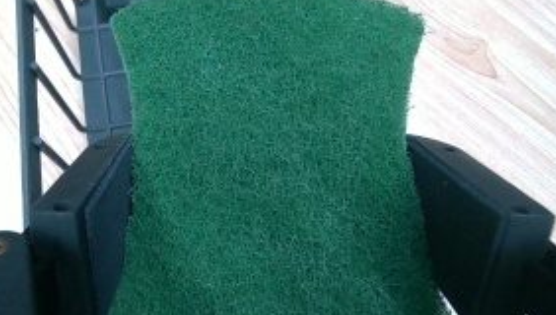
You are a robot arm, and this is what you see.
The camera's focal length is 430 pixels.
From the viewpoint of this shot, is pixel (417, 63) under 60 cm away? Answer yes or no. Yes
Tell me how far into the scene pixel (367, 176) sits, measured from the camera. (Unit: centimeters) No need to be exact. ~9 cm
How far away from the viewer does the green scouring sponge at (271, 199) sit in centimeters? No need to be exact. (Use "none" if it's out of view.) ~8 cm
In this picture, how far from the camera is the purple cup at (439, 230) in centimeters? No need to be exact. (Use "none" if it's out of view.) none
